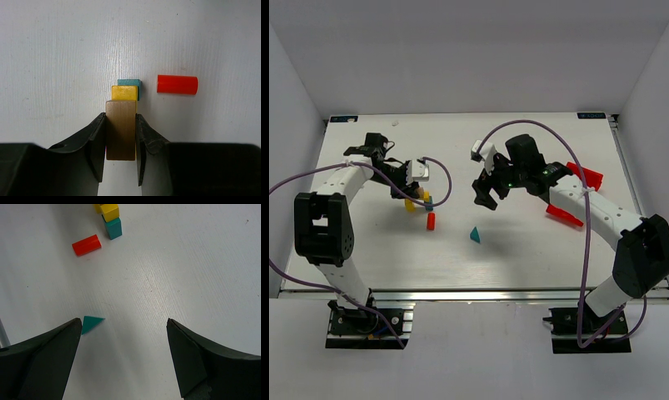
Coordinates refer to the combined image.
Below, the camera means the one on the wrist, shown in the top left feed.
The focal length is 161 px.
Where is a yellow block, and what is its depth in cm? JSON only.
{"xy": [124, 92], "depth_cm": 15.7}
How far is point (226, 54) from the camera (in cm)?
21.2
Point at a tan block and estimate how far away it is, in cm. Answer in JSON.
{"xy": [121, 136], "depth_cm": 13.6}
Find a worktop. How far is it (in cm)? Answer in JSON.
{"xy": [61, 61], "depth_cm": 24.1}
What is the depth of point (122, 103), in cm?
13.7
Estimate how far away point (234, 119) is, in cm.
21.7
